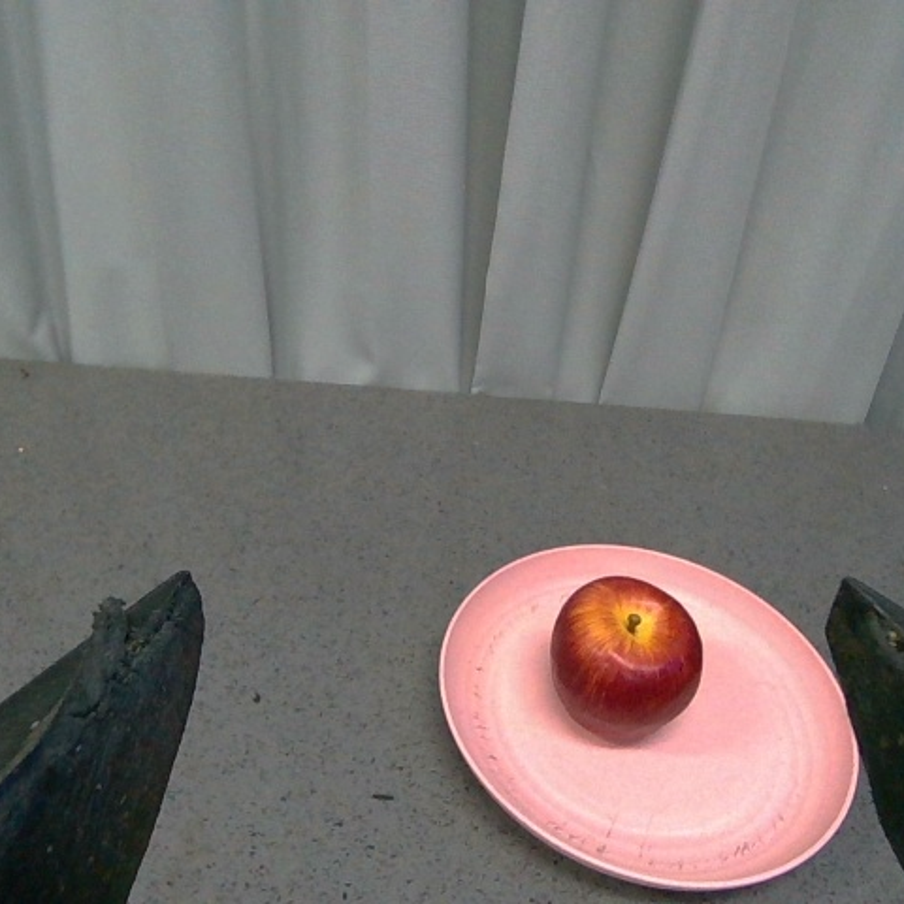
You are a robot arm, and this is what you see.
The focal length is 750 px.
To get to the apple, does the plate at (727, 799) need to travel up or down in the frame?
up
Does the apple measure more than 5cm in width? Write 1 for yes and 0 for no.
1
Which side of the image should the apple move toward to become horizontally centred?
left
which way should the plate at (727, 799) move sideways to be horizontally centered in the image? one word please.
left
